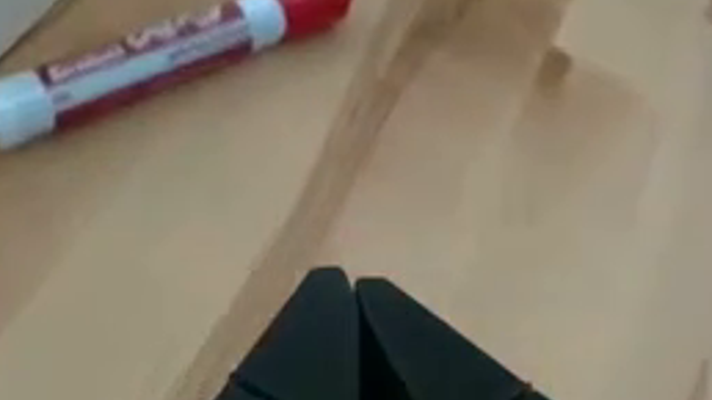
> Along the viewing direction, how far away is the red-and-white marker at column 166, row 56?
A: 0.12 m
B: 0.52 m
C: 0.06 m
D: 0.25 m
D
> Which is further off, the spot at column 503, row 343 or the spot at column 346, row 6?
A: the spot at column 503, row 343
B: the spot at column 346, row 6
B
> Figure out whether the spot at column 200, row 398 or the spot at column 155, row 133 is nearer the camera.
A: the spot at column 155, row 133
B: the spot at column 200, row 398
B
